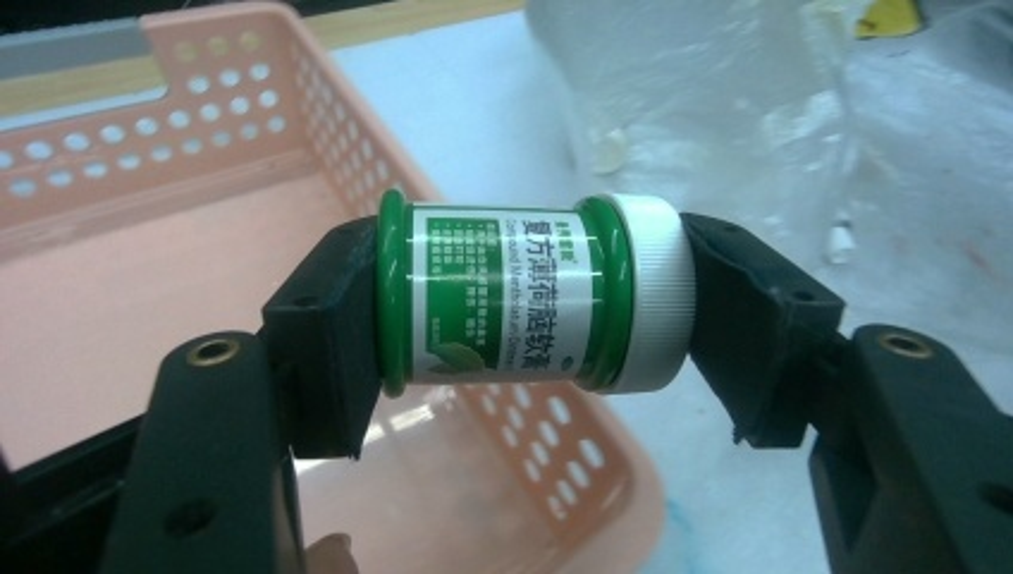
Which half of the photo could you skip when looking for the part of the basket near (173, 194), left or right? Right
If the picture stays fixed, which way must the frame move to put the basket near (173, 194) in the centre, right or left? Left
